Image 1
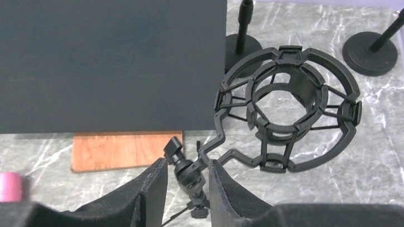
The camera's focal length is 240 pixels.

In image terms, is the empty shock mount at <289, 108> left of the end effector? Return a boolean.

False

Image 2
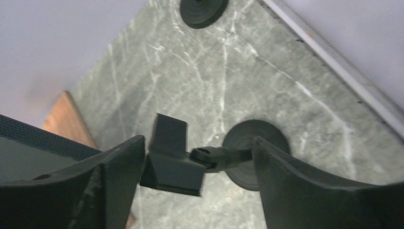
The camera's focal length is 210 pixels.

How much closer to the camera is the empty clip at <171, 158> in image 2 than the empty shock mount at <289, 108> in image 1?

36.7 centimetres

